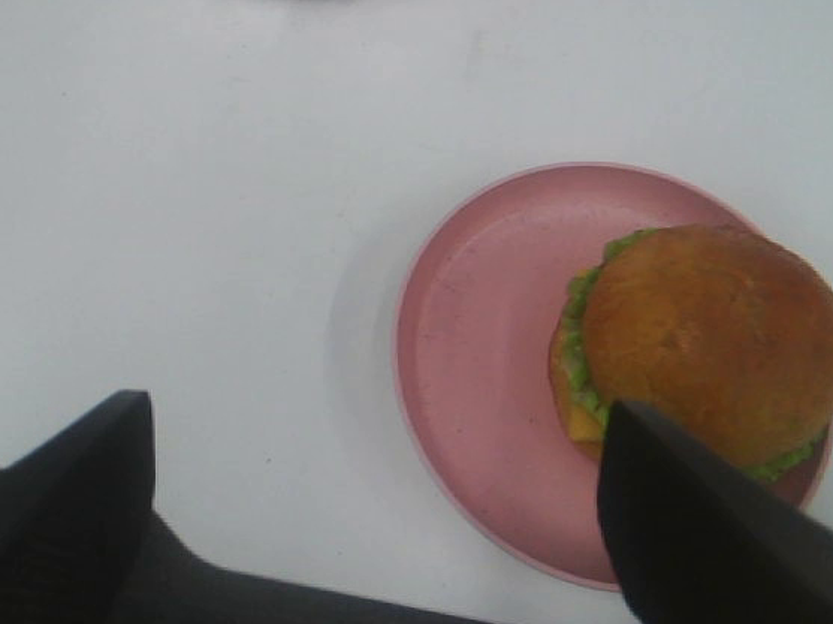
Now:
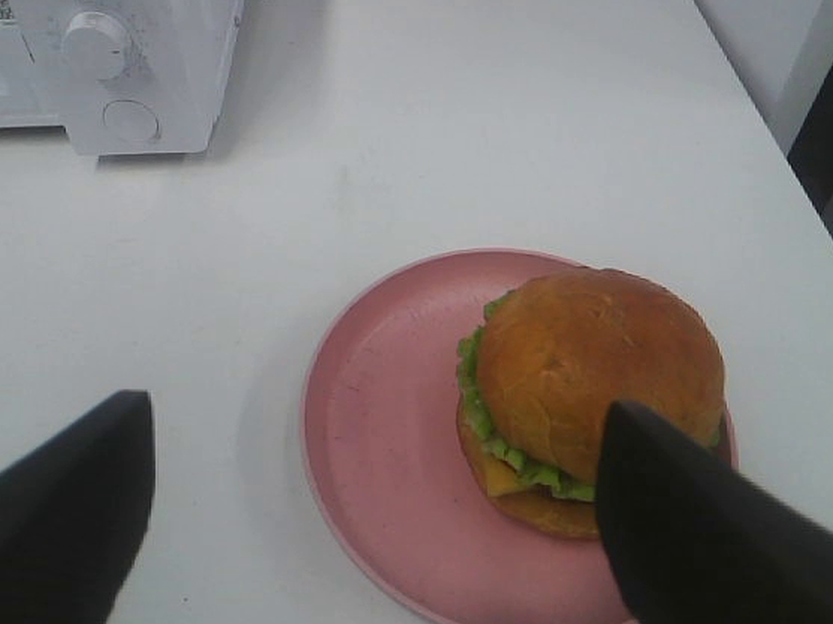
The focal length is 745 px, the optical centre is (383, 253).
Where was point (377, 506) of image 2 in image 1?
[456, 412]
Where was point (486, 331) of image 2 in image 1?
[604, 277]
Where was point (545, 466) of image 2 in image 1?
hidden
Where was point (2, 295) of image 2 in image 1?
[118, 118]
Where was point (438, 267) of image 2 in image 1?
[562, 176]
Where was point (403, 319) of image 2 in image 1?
[513, 224]
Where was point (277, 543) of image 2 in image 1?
[357, 425]
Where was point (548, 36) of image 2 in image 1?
out of view
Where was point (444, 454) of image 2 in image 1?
[530, 374]
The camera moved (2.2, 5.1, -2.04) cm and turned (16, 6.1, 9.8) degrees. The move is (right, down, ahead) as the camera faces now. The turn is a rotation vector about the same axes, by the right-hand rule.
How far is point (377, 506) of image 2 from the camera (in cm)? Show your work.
Same point in image 1: (456, 412)
Lens distortion: small
Without the rotation = (456, 412) rotated by (-16, -6.1, -9.8) degrees = (427, 637)
Parallax in y = 637 - 506 = 131 px
Pixels from centre = 637 - 253 = 384 px
Depth = (focal length * move down - pixels from centre * move ahead) / parallax = (745 * 5.1 - 384 * (-2.04)) / 131 = (3799.5 - (-783.36)) / 131 = 4582.86 / 131 = 35.0 cm
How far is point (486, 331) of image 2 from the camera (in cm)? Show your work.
Same point in image 1: (604, 277)
Lens distortion: small
Without the rotation = (604, 277) rotated by (-16, -6.1, -9.8) degrees = (546, 456)
Parallax in y = 456 - 331 = 125 px
Pixels from centre = 456 - 253 = 203 px
Depth = (focal length * move down - pixels from centre * move ahead) / parallax = (745 * 5.1 - 203 * (-2.04)) / 125 = (3799.5 - (-414.12)) / 125 = 4213.62 / 125 = 33.7 cm
